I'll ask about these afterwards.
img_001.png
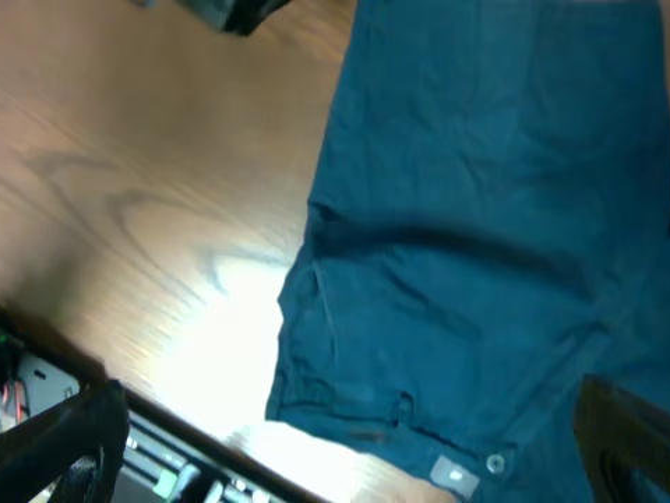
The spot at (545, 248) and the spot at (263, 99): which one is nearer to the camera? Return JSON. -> {"answer": "spot at (545, 248)"}
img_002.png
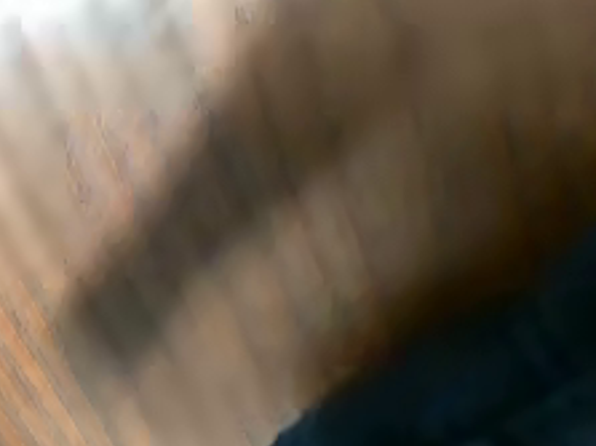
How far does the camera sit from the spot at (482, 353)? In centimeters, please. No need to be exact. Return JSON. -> {"answer_cm": 9}
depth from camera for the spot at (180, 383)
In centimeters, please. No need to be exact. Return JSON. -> {"answer_cm": 11}
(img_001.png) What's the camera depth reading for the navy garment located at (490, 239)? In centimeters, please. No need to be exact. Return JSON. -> {"answer_cm": 39}
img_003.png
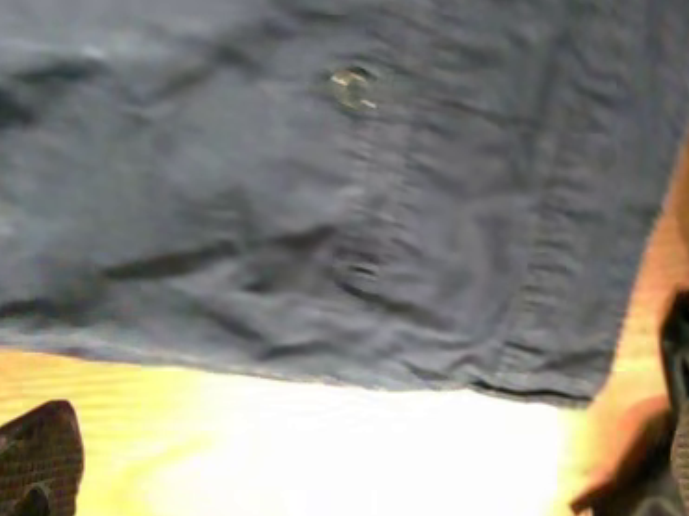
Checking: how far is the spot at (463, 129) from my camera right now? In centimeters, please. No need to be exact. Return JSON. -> {"answer_cm": 20}
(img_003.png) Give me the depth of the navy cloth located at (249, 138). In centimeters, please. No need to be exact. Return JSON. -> {"answer_cm": 24}
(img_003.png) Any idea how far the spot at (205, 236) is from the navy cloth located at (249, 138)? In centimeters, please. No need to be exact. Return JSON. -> {"answer_cm": 4}
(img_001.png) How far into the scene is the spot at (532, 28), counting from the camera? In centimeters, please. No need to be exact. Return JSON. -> {"answer_cm": 40}
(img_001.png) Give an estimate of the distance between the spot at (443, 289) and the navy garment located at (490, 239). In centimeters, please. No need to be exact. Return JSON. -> {"answer_cm": 7}
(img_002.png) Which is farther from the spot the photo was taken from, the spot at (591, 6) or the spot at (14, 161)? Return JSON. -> {"answer": "spot at (14, 161)"}
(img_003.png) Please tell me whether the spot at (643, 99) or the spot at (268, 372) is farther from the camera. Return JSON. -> {"answer": "spot at (268, 372)"}
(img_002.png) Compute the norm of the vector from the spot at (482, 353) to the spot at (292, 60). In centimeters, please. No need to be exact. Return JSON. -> {"answer_cm": 3}
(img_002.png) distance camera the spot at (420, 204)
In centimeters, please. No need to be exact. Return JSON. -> {"answer_cm": 8}
